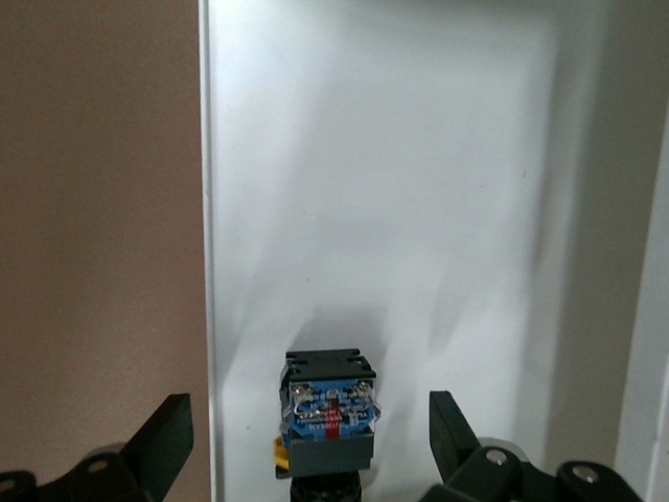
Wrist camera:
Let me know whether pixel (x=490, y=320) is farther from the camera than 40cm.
no
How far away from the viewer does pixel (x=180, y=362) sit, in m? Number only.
0.244
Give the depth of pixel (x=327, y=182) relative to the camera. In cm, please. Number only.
16.0
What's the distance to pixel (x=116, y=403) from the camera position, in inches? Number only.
9.5
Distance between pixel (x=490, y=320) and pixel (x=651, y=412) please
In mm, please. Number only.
92
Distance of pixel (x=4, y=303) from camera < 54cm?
yes
